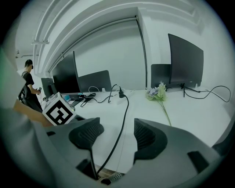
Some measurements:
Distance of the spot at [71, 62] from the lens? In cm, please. 29.7
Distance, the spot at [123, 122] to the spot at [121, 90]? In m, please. 0.290
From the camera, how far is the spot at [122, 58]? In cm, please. 70.0
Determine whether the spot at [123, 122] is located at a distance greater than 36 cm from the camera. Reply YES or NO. NO.
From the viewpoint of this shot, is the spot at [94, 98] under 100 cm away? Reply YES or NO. YES.
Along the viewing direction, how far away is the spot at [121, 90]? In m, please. 0.473
